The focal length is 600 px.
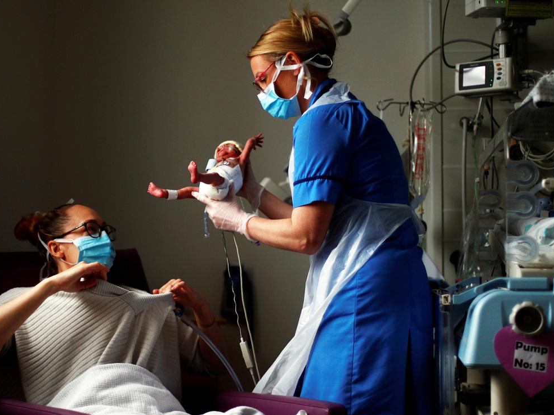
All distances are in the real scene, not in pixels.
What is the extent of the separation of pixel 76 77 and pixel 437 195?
5.96 ft

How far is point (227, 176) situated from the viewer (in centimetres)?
174

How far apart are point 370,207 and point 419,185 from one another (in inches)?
43.1

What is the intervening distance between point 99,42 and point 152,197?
31.5 inches

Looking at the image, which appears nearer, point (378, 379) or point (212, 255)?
point (378, 379)

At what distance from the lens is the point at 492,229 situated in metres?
2.02

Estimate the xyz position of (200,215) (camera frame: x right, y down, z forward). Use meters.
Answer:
(-0.38, 0.04, 2.97)

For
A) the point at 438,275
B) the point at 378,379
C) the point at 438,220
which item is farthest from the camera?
the point at 438,220

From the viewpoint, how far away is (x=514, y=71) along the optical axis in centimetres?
243

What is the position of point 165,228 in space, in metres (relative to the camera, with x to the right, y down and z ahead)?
(-0.55, 0.10, 2.96)

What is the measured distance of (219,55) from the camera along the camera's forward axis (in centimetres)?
295

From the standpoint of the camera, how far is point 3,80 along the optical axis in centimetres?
244

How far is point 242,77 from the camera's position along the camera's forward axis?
296cm

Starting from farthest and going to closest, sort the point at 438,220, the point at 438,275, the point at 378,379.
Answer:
the point at 438,220 → the point at 438,275 → the point at 378,379

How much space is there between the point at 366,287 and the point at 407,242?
0.59 ft

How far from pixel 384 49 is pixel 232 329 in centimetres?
155

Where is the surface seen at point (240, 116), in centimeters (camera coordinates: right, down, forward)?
(-18, -45, 295)

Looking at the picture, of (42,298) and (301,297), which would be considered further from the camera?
(301,297)

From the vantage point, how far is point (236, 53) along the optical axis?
116 inches

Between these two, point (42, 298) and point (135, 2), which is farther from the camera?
point (135, 2)

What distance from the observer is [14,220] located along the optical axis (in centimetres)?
248

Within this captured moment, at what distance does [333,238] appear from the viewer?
1.59 metres

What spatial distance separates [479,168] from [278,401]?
4.07 ft
